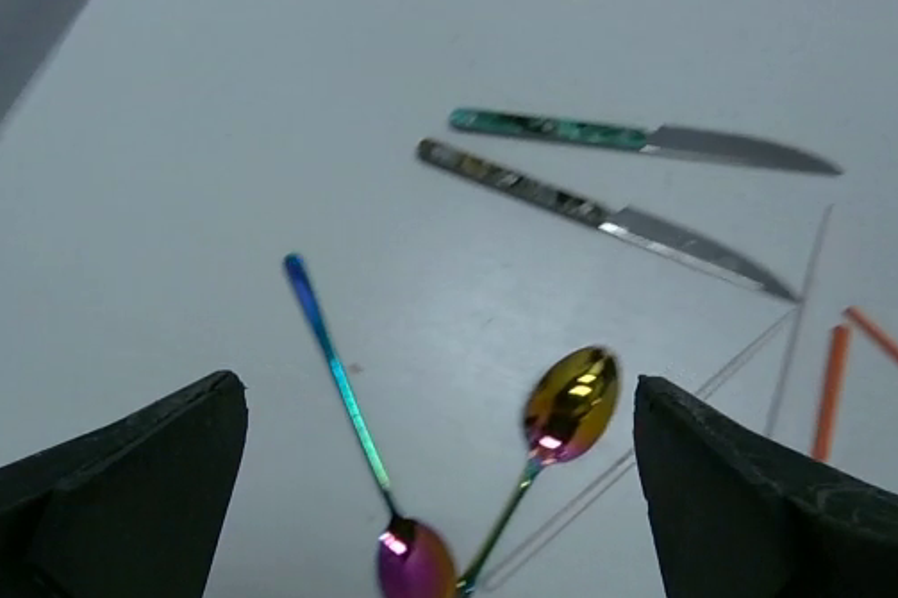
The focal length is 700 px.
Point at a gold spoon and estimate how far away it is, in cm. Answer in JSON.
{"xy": [572, 402], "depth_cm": 35.6}
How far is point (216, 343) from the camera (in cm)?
38.6
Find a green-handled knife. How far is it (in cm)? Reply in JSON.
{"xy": [711, 145], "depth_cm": 41.9}
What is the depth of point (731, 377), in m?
0.388
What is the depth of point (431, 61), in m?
0.428
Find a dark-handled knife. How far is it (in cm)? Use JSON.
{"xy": [672, 241], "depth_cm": 40.5}
